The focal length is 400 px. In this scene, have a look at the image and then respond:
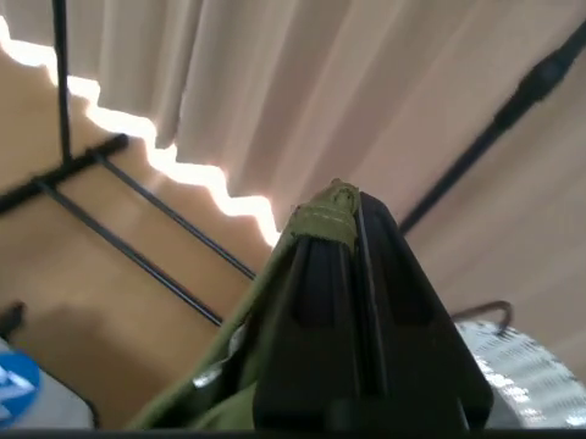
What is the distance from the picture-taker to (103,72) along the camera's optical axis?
1.09 m

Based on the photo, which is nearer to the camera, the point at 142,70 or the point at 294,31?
the point at 294,31

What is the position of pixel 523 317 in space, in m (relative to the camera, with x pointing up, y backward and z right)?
(-0.260, -1.007, 0.610)

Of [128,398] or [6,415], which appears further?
[128,398]

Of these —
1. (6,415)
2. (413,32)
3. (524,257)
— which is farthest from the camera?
(524,257)

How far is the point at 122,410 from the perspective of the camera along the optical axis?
0.77 m

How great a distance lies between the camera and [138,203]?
1.02 meters

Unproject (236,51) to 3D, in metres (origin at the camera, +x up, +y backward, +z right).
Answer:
(0.367, -0.880, -0.121)

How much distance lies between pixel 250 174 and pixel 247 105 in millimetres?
205

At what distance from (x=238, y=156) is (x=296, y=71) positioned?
31.7 centimetres

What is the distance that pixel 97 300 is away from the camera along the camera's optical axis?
2.843ft

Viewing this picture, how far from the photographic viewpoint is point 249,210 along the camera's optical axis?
3.672 ft

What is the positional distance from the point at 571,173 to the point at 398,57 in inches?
15.95

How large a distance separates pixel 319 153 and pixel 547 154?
0.48 metres

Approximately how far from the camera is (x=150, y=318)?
34.68 inches

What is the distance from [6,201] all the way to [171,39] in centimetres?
51.4

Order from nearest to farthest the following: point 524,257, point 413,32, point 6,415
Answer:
point 6,415
point 413,32
point 524,257

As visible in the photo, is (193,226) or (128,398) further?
(193,226)

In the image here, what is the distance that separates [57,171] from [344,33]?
0.74m

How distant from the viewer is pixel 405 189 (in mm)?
924

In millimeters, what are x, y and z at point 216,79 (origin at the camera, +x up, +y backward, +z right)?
(331, -955, -177)

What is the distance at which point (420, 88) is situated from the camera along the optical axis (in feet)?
2.47

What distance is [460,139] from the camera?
0.78 m
